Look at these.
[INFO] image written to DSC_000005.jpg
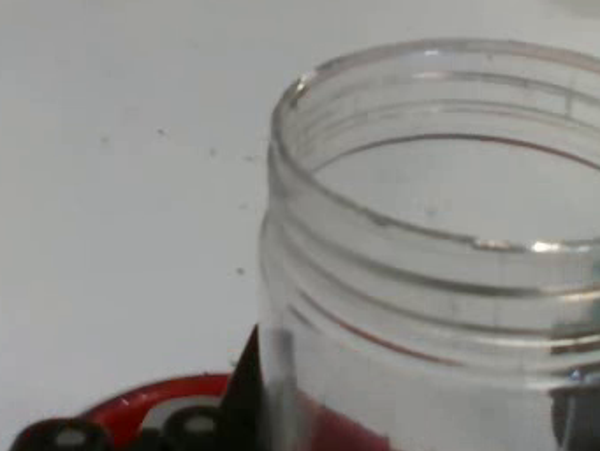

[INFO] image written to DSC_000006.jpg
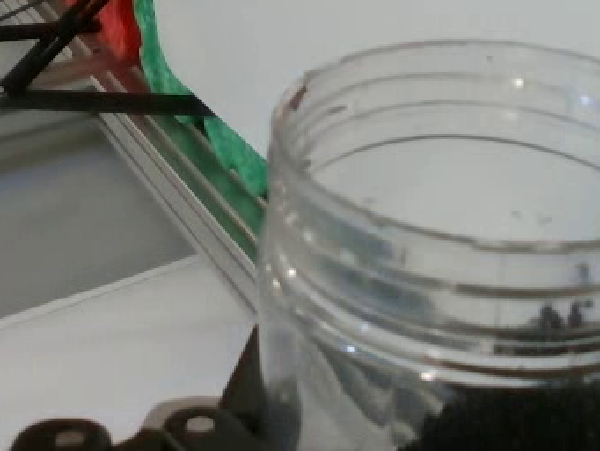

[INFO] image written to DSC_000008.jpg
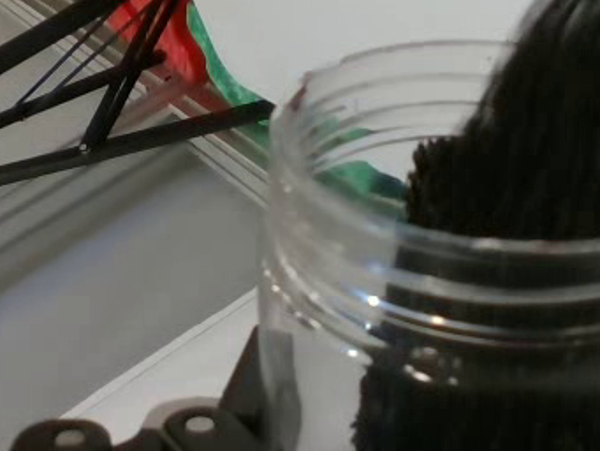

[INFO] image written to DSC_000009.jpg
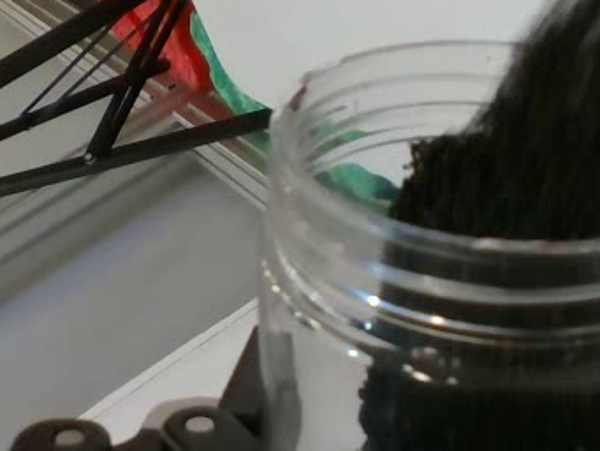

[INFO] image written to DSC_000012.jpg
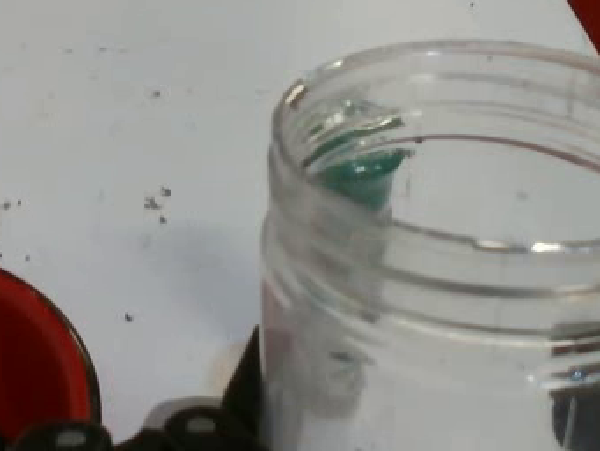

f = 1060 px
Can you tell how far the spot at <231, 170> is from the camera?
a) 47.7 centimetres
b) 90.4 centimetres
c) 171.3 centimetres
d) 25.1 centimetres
a
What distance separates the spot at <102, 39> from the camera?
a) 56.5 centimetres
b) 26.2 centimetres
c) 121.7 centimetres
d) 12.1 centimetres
a
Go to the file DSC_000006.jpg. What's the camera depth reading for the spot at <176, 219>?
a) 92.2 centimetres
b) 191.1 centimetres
a
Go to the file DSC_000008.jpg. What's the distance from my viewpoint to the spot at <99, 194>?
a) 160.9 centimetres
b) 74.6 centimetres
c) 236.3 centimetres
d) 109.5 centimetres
d
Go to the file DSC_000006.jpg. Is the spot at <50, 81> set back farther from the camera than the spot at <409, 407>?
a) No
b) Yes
b
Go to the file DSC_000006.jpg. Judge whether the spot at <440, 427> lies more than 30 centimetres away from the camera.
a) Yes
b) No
b
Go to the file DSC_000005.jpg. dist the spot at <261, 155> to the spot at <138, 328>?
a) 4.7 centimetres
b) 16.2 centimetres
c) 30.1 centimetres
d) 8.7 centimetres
b
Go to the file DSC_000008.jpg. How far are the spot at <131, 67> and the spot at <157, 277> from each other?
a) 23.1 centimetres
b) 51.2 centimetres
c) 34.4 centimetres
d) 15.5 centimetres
a
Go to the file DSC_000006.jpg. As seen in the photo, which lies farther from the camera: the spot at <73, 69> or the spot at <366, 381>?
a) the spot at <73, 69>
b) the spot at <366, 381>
a
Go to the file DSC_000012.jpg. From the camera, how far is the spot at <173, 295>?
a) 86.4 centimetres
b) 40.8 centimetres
b
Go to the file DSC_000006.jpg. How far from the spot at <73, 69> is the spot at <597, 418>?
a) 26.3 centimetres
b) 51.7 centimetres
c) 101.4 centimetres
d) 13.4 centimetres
c
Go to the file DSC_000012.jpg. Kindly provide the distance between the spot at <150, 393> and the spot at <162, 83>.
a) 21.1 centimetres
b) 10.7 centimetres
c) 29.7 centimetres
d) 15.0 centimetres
a
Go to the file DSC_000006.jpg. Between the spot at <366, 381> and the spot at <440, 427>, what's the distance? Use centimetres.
1.1 centimetres
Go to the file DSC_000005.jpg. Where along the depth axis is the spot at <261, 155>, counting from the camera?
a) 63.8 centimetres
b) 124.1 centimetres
a
